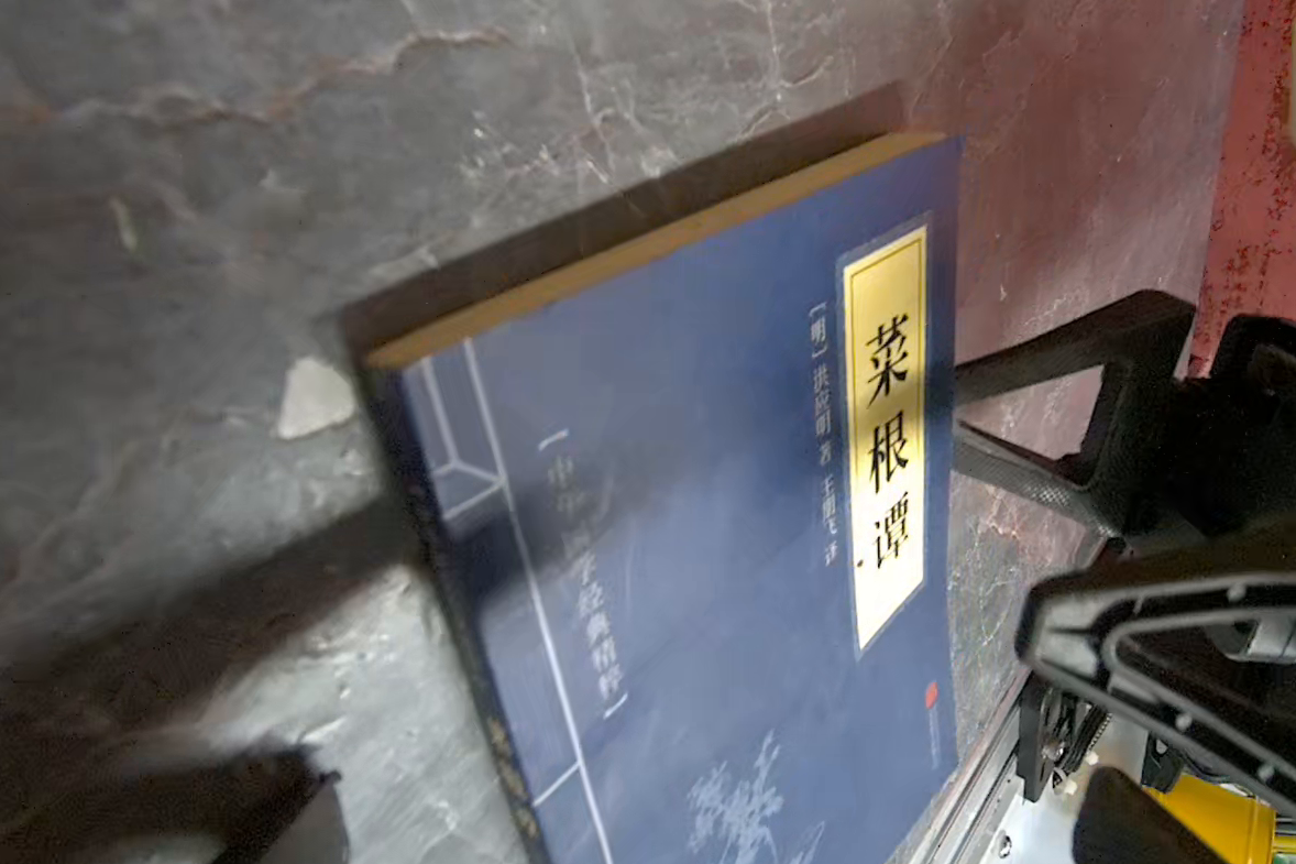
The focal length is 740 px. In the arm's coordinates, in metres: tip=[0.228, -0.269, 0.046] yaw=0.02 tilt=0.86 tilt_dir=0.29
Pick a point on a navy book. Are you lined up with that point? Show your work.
Navy book: at (671, 430)
Going straight down, the gripper lands at: (556, 715)
Gap right in the picture ≈ 0.024 m
Gap up in the picture ≈ 0.038 m
Picture right, in the arm's axes = (cos(yaw), sin(yaw)) = (cos(0.02), sin(0.02)) = (1.000, 0.020)
Picture up, in the arm's axes = (-sin(yaw), cos(yaw)) = (-0.020, 1.000)
Move = gap right × picture right + gap up × picture up = 0.024 × (1.000, 0.020) + 0.038 × (-0.020, 1.000) = (0.023, 0.038) m
Target = tip + move = (0.228, -0.269) + (0.023, 0.038) = (0.251, -0.231) m
Length of the move = √(0.023² + 0.038²) = 0.044 m
Lined up (within 0.02 m)? 0.044 ≥ 0.02, so no
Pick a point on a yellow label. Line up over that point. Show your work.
Yellow label: at (885, 283)
Going straight down, the gripper lands at: (556, 715)
Gap right in the picture ≈ 0.081 m
Gap up in the picture ≈ 0.054 m
Picture right, in the arm's axes = (cos(yaw), sin(yaw)) = (cos(0.02), sin(0.02)) = (1.000, 0.020)
Picture up, in the arm's axes = (-sin(yaw), cos(yaw)) = (-0.020, 1.000)
Move = gap right × picture right + gap up × picture up = 0.081 × (1.000, 0.020) + 0.054 × (-0.020, 1.000) = (0.080, 0.056) m
Target = tip + move = (0.228, -0.269) + (0.080, 0.056) = (0.308, -0.213) m
Length of the move = √(0.080² + 0.056²) = 0.098 m
Lined up already (within 0.02 m)? 0.098 ≥ 0.02, so no
